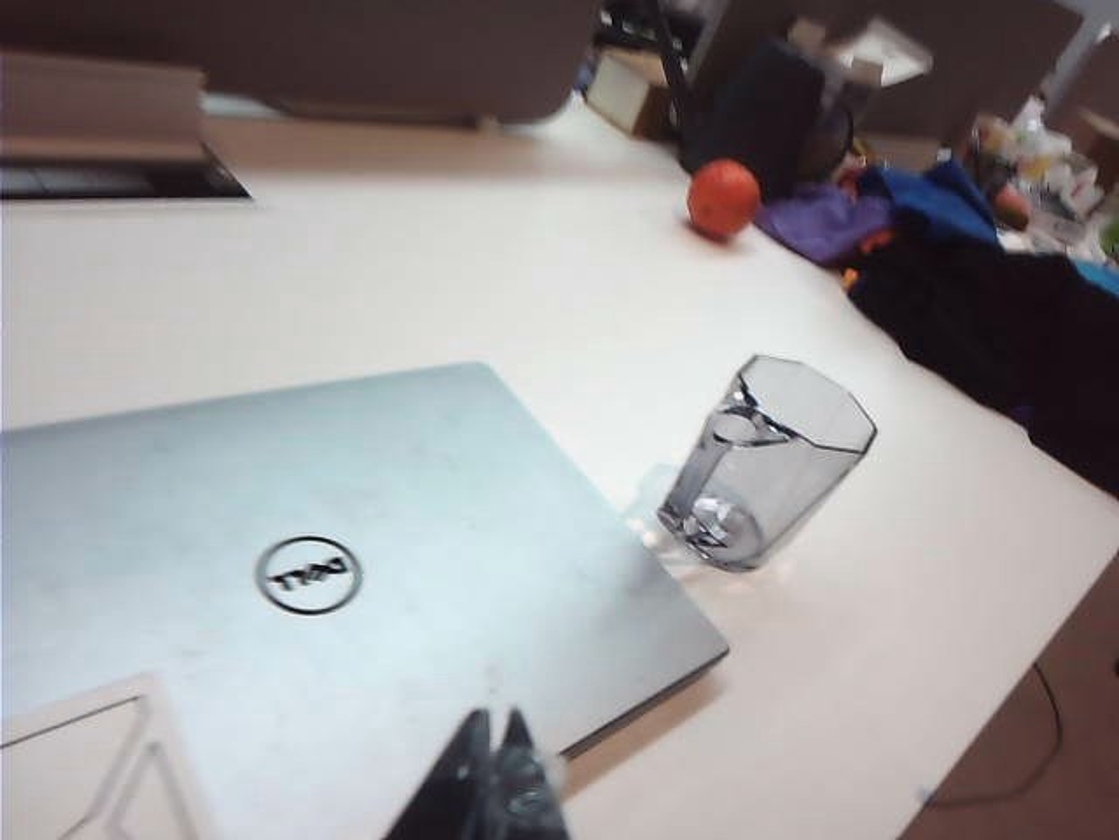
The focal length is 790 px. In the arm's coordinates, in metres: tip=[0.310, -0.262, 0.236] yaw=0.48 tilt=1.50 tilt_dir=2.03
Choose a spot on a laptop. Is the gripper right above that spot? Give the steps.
Laptop: pixel (340, 567)
Spot straight below the gripper: below the picture
Error right in the picture ≈ -0.042 m
Error up in the picture ≈ 0.185 m
Picture right, in the arm's axes = (cos(yaw), sin(yaw)) = (cos(0.48), sin(0.48)) = (0.887, 0.462)
Picture up, in the arm's axes = (-sin(yaw), cos(yaw)) = (-0.462, 0.887)
Move = error right × picture right + error up × picture up = -0.042 × (0.887, 0.462) + 0.185 × (-0.462, 0.887) = (-0.123, 0.145) m
Target = tip + move = (0.310, -0.262) + (-0.123, 0.145) = (0.187, -0.117) m
Distance to move = √((-0.123)² + 0.145²) = 0.190 m
Lined up (within 0.02 m)? 0.190 ≥ 0.02, so no
